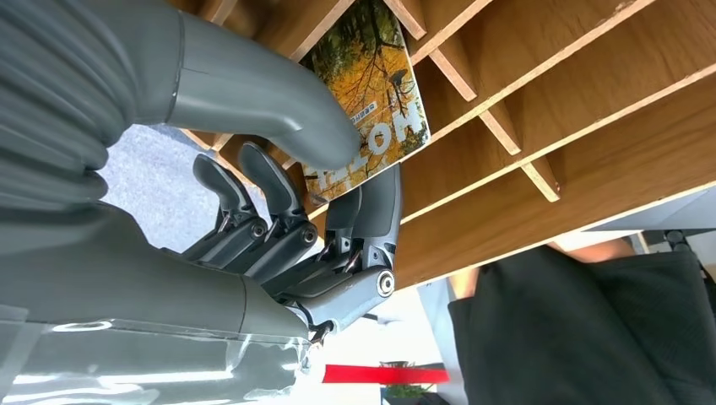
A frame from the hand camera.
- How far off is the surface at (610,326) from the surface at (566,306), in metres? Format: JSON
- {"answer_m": 0.068}
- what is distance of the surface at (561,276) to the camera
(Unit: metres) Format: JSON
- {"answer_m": 0.656}
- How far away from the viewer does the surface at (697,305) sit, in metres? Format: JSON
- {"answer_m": 0.552}
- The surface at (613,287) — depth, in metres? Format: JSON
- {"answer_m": 0.614}
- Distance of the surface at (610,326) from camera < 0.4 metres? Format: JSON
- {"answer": false}
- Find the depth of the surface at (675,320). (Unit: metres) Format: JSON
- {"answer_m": 0.559}
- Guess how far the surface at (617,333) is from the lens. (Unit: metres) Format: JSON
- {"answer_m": 0.587}
